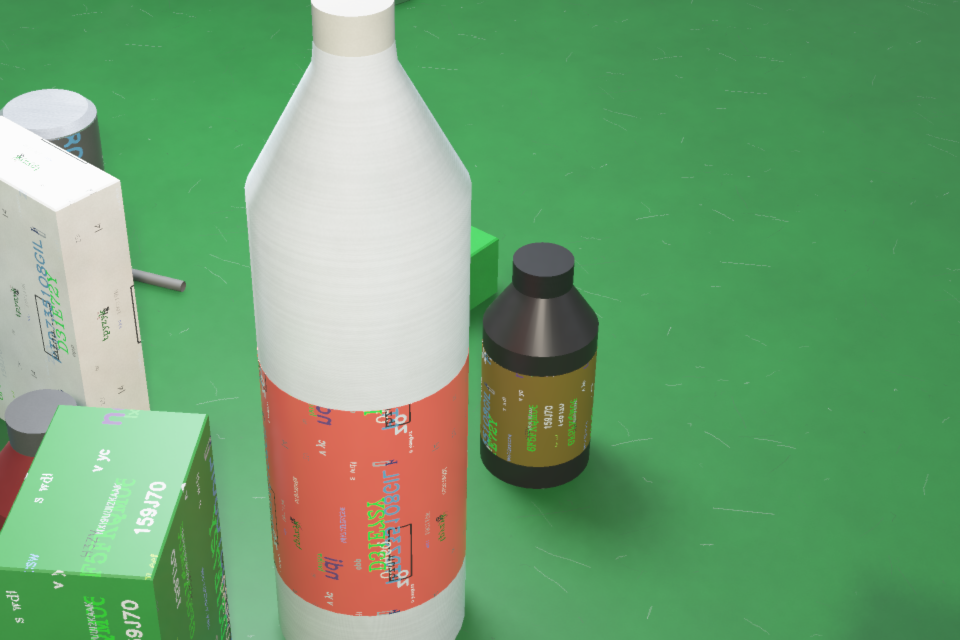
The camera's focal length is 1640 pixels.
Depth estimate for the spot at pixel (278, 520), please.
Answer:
71.0 cm
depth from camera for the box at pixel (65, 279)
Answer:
76.3 cm
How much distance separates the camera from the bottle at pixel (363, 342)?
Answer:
62.8 cm
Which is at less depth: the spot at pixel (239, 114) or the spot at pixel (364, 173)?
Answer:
The spot at pixel (364, 173)
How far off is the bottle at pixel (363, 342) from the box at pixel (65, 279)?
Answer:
20.2 cm
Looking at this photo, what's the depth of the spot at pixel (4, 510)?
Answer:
69.7 cm
